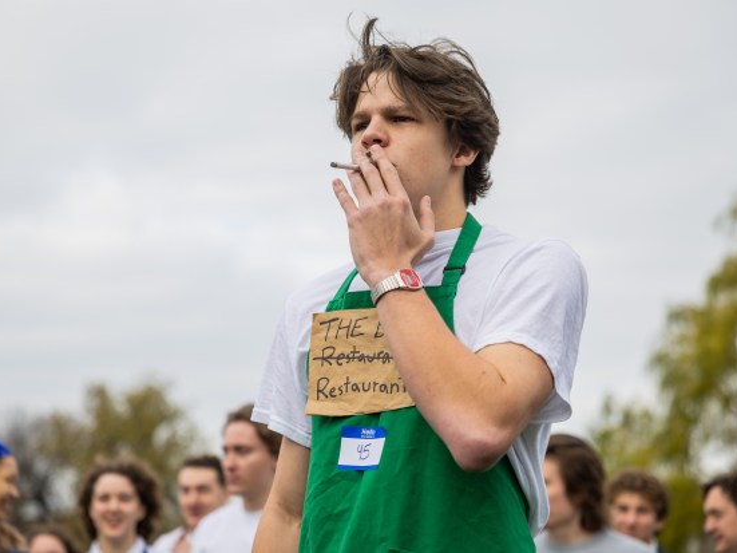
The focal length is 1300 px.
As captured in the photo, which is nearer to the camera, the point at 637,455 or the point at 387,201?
the point at 387,201

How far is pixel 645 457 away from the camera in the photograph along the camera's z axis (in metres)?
31.0

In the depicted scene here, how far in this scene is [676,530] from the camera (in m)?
29.8

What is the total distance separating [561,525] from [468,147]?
18.0ft

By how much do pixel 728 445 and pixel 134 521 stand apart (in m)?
22.0

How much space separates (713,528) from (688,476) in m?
21.6

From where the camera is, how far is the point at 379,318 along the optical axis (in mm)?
3107

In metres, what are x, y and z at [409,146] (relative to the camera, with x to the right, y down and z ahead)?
(0.11, -0.33, 3.33)

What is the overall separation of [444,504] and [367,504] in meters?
0.18

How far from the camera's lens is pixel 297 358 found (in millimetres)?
3476

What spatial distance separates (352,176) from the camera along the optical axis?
3223 millimetres

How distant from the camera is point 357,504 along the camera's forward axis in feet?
10.0

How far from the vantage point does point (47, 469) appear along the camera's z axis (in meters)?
61.5

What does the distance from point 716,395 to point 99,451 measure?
32664 mm

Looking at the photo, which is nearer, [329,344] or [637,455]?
[329,344]

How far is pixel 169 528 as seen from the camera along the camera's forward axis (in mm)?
45076

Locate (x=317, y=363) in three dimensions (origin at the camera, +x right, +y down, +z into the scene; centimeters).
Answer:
(-13, 22, 334)

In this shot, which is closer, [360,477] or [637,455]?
[360,477]

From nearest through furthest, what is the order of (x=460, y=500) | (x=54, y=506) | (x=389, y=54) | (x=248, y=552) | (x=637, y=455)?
(x=460, y=500) < (x=389, y=54) < (x=248, y=552) < (x=637, y=455) < (x=54, y=506)

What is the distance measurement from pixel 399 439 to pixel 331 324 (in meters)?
0.44

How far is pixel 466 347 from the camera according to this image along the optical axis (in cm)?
295

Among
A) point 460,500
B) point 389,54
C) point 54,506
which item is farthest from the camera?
point 54,506

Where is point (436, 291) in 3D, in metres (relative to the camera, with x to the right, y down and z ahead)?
(0.17, 0.04, 3.24)
